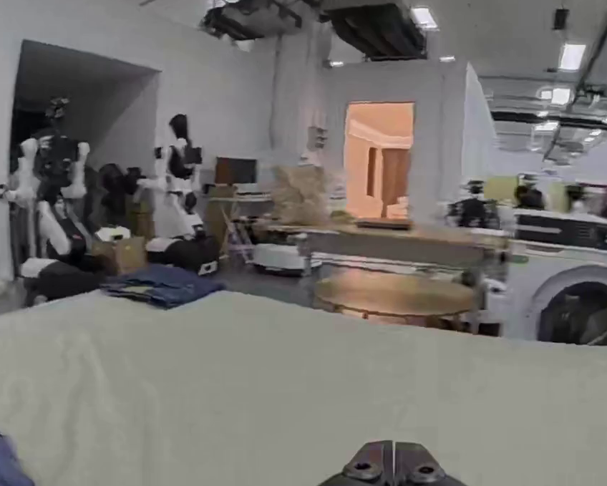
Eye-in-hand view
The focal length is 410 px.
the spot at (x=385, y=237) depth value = 1.46 meters.
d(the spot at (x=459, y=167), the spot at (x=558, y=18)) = 4.46 meters.
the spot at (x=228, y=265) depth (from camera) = 4.55 meters.
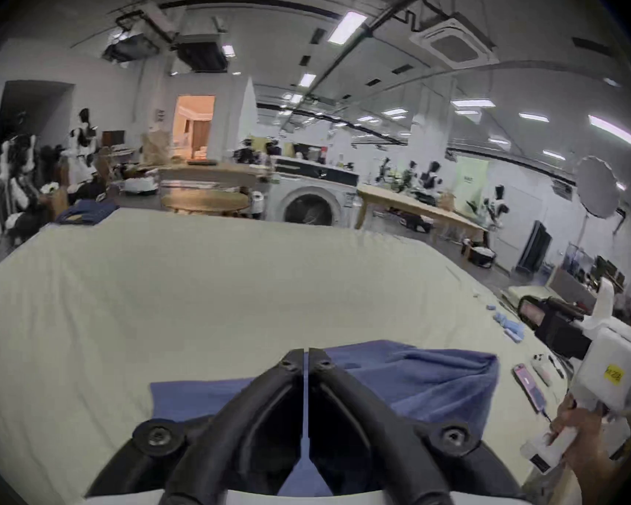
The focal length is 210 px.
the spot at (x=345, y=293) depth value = 0.52 meters.
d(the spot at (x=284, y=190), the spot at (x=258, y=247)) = 0.74 meters.
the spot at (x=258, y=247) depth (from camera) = 0.65 meters.
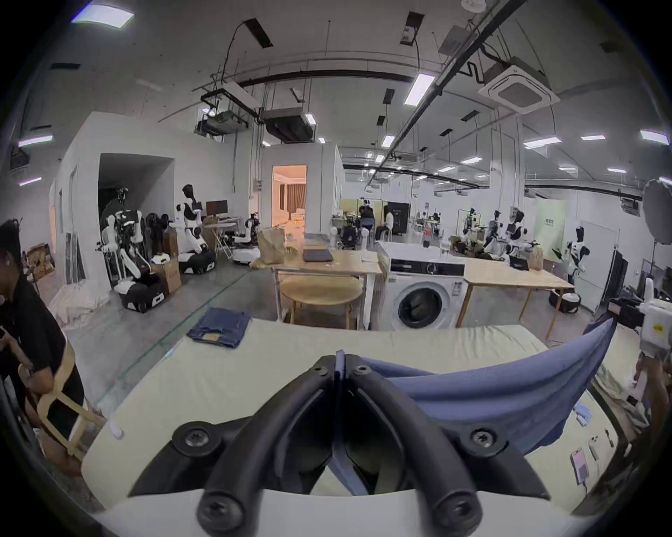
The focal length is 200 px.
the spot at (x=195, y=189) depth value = 3.85 meters.
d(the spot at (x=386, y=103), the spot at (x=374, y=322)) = 7.49 meters.
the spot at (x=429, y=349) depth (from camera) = 0.81 meters.
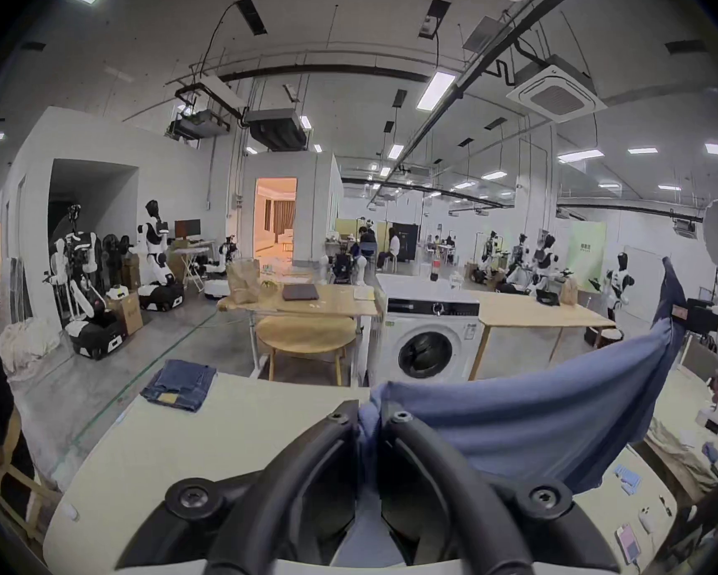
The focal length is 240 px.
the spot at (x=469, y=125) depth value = 6.18 meters.
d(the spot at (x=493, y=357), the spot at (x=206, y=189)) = 6.56 meters.
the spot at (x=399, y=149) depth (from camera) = 5.88 meters.
